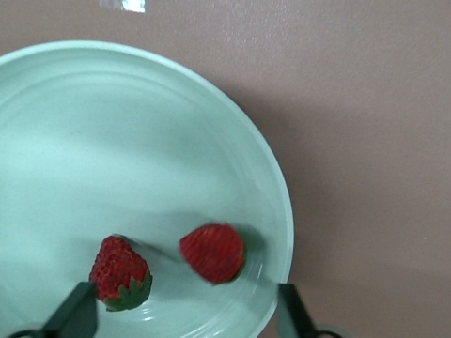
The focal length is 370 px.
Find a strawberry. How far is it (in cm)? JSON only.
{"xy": [122, 276], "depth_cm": 18.4}
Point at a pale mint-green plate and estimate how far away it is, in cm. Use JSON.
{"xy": [69, 144], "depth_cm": 19.3}
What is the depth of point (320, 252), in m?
0.21
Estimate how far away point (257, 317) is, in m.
0.20
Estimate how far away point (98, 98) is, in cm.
18.4
